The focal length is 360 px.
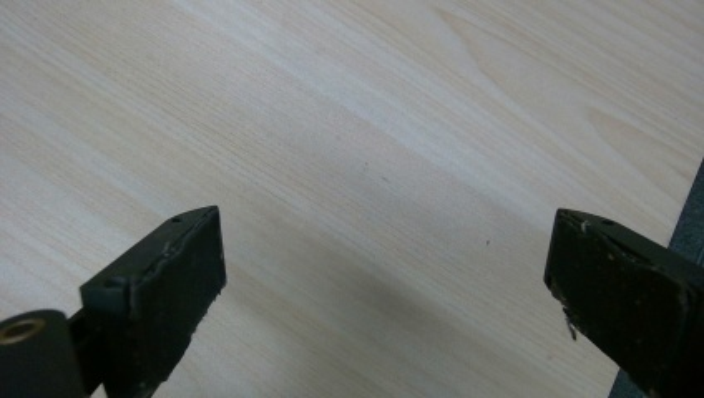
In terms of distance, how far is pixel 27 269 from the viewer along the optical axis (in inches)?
5.30

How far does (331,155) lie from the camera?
0.155 m

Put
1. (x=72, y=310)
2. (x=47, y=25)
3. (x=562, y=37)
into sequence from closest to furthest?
(x=72, y=310)
(x=47, y=25)
(x=562, y=37)

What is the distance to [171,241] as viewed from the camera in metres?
0.074

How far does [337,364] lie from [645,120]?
181mm

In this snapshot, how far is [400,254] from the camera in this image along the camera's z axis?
148mm

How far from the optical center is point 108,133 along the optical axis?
148 millimetres

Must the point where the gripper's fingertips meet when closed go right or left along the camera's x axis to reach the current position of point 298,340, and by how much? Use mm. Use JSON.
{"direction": "left", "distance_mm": 29}

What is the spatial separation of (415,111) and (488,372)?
0.112 metres

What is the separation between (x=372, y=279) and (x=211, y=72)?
11.3 cm

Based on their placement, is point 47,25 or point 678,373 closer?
point 678,373

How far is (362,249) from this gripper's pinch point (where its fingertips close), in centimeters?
3.8

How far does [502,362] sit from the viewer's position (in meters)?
0.142

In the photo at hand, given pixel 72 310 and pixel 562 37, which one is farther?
pixel 562 37

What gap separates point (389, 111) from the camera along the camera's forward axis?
161mm

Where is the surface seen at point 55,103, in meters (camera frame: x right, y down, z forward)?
(-0.123, -0.040, 0.149)

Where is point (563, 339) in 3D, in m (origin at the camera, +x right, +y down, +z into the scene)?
(0.087, 0.058, 0.146)

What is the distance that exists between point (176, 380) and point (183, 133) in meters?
0.096

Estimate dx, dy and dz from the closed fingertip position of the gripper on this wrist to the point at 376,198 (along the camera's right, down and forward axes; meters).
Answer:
(0.002, -0.007, 0.040)

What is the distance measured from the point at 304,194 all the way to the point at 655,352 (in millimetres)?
117

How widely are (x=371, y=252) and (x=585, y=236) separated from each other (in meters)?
0.083

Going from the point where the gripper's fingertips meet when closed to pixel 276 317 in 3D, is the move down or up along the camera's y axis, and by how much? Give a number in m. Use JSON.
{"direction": "down", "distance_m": 0.039}

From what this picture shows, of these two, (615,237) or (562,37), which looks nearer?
(615,237)

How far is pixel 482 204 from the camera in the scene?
0.156 m

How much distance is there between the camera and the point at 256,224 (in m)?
0.146

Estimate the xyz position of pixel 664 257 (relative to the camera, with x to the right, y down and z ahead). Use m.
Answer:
(0.058, 0.011, 0.066)

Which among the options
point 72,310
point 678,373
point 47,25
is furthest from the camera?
point 47,25
